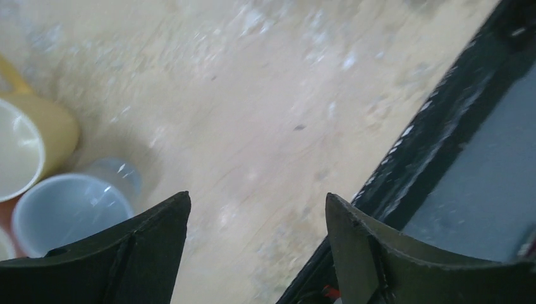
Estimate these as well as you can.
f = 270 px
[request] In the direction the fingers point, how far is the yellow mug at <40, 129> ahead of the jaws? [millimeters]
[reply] That'd be 68 millimeters.
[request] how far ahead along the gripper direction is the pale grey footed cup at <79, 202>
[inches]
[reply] 2.2 inches or so.
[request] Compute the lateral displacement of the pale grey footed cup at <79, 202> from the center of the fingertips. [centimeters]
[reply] Maybe 17.5 centimeters left.
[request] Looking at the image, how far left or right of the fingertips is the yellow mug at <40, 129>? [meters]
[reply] That's 0.166 meters left.
